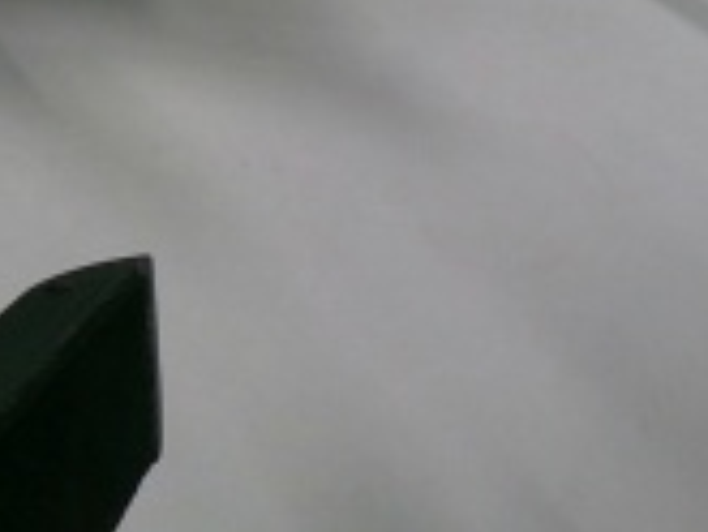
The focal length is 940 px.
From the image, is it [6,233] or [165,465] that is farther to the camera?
[6,233]

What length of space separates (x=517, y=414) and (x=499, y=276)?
0.030 metres

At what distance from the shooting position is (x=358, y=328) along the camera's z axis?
0.175 m

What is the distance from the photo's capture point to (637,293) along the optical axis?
0.169 metres

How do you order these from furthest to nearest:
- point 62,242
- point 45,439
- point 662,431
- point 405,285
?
1. point 62,242
2. point 405,285
3. point 662,431
4. point 45,439

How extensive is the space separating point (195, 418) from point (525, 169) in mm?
83

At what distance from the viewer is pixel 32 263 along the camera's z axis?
199 mm

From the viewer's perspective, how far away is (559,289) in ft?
0.567

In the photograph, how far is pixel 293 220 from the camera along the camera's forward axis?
194mm

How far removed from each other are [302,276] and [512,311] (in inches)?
1.65

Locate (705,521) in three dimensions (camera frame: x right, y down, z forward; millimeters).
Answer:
(55, 40, 142)

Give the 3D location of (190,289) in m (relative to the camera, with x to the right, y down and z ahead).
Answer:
(-0.032, 0.005, 0.187)

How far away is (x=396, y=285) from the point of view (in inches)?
7.07

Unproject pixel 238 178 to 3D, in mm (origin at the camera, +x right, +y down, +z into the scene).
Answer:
(-25, -19, 205)

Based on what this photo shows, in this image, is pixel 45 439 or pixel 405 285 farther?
pixel 405 285

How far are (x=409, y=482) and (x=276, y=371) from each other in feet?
0.110

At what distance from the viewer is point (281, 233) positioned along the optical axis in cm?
19.3

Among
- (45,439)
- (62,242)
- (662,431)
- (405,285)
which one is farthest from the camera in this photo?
(62,242)

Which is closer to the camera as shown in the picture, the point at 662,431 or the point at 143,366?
the point at 143,366

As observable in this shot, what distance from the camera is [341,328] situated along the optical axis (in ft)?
0.576

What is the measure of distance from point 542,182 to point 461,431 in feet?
0.193

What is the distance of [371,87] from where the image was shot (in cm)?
21.7

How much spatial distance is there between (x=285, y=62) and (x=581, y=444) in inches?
4.78
